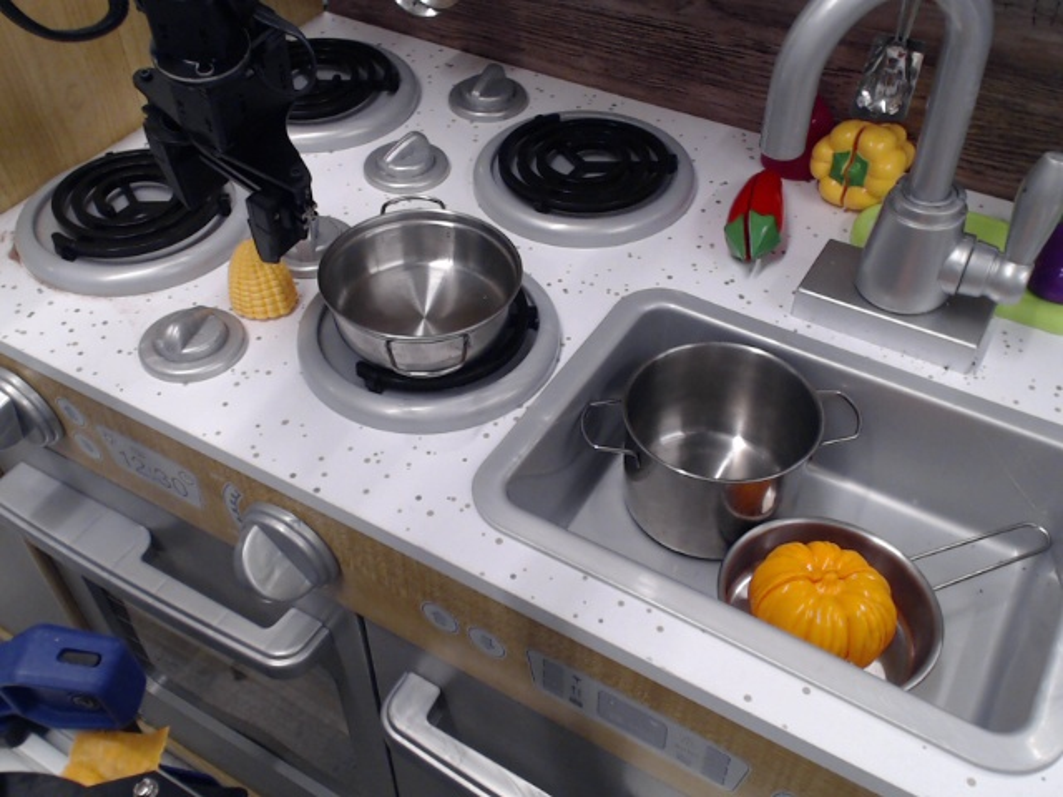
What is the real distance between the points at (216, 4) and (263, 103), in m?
0.064
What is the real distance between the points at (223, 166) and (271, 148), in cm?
3.5
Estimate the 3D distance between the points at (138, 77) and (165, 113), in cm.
1.9
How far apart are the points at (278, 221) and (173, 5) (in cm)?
10.5
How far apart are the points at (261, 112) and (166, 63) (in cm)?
5.1
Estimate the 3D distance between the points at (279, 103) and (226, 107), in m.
0.034
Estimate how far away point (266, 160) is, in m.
0.441
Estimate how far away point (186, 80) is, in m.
0.402
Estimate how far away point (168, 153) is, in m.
0.473
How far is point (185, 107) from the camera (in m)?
0.433
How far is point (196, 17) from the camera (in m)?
0.385
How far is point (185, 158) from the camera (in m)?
0.485
